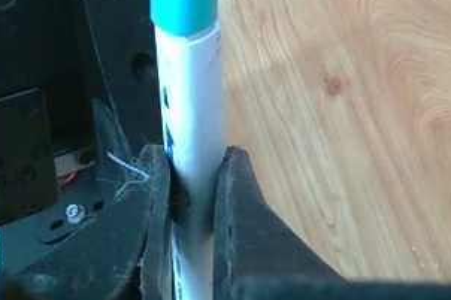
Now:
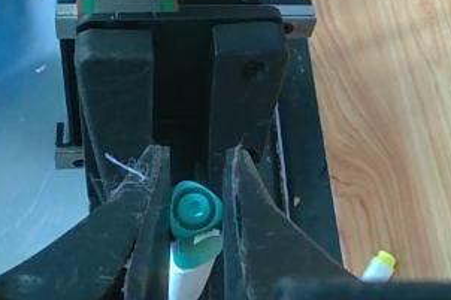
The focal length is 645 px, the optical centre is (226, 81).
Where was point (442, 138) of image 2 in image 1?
[301, 188]
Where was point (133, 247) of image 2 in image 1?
on the gripper
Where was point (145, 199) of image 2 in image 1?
on the gripper
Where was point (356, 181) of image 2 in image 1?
hidden
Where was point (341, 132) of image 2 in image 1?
hidden
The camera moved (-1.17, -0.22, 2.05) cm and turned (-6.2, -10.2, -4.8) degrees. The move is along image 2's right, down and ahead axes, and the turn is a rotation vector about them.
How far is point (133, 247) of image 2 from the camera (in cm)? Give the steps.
Same point in image 1: it moves with the camera, so can't triangulate
Depth ~ 8.9 cm
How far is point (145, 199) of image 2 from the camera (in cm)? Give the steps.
Same point in image 1: it moves with the camera, so can't triangulate
Depth ~ 10.9 cm
